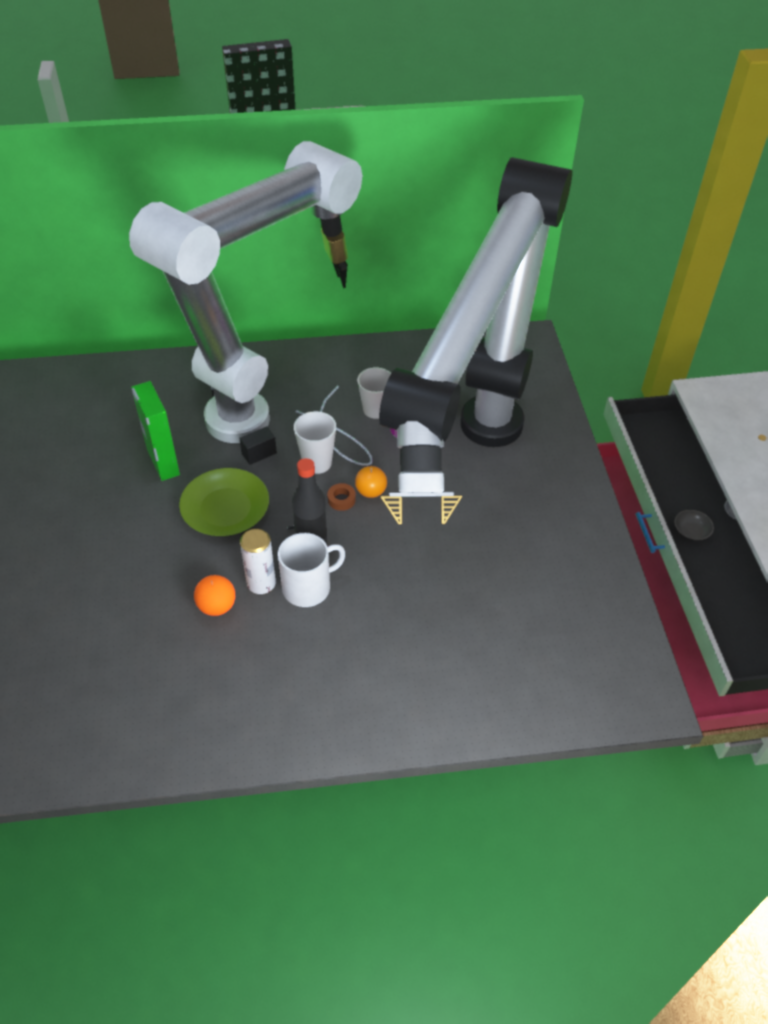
Q1. Next, the distance between the can seen at (258, 561) and pixel (610, 350).
(1) 801 centimetres (2) 394 centimetres (3) 1626 centimetres (4) 194 centimetres
A1. 4

Q2. What distance separates the can seen at (258, 561) from the camera?
(1) 172 centimetres (2) 309 centimetres
A2. 1

Q3. From where the camera is, is pixel (637, 206) the more distant one compared to the bottle seen at (309, 502)?
(1) No (2) Yes
A3. 2

Q4. If you measured straight from the bottle seen at (309, 502) to the plate seen at (224, 502) with a ruler, what would you get?
(1) 27 centimetres (2) 52 centimetres
A4. 1

Q5. Give me the depth of pixel (610, 350).
(1) 542 centimetres (2) 198 centimetres (3) 328 centimetres (4) 120 centimetres
A5. 3

